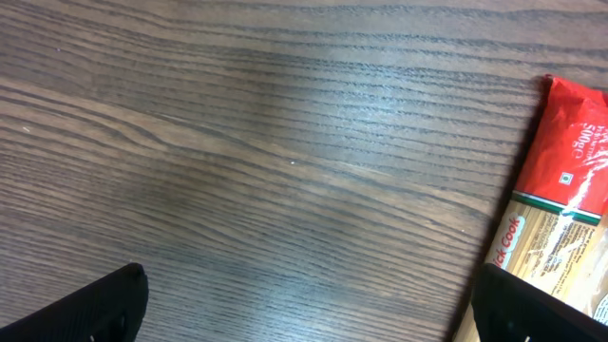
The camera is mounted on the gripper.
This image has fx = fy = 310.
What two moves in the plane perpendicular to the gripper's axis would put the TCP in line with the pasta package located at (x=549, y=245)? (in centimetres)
right by 13.4 cm, down by 3.7 cm
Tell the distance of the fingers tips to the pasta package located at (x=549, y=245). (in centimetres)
15.2 cm
